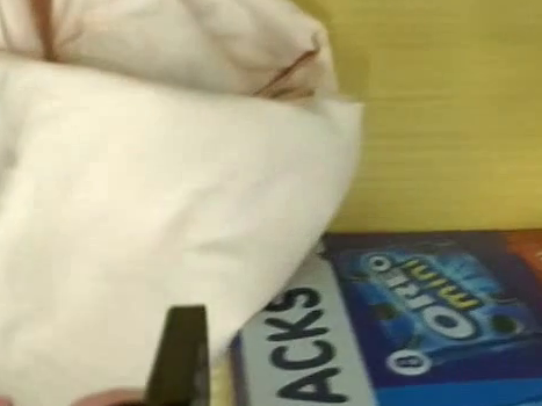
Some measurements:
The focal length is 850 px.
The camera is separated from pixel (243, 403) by 27.7cm.
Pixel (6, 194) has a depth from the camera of 28.5cm.
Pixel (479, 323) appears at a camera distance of 31.2cm.
